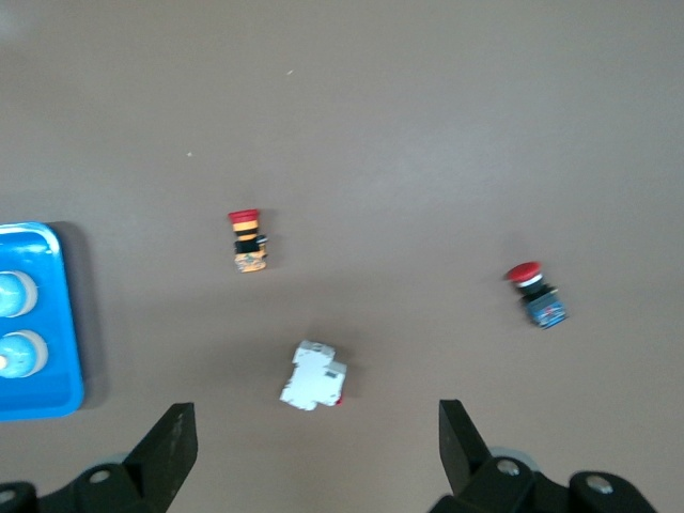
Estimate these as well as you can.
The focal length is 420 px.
Measure how far the breaker at [313, 377] is from the gripper's fingertips. Roughly is fine. Don't use digits.
Answer:
thirty-seven centimetres
